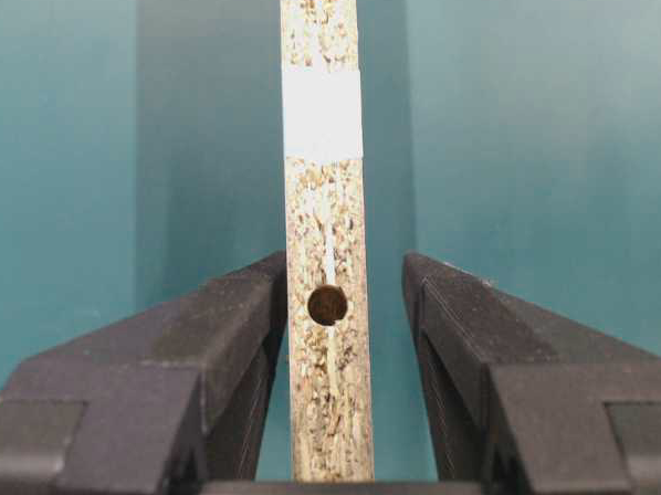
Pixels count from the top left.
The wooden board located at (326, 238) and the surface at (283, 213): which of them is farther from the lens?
the surface at (283, 213)
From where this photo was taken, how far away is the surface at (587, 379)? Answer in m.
0.082m
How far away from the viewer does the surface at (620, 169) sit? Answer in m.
0.186m
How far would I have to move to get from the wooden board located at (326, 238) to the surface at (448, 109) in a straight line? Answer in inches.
2.7in
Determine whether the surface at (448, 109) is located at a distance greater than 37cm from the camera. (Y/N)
N
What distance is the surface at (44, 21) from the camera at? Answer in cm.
18.2cm
